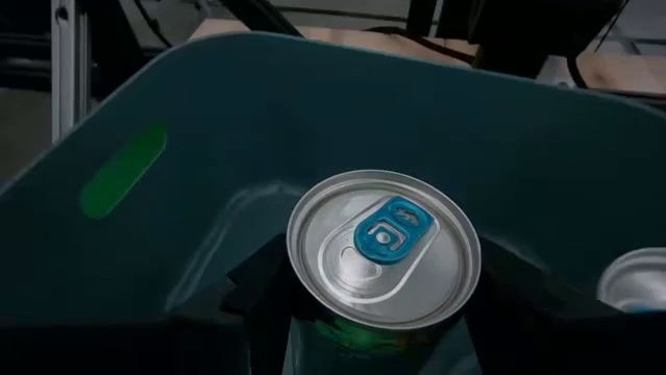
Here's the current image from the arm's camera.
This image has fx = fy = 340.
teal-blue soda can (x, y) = [384, 248]
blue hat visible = no
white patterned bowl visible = no
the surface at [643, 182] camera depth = 0.167 m
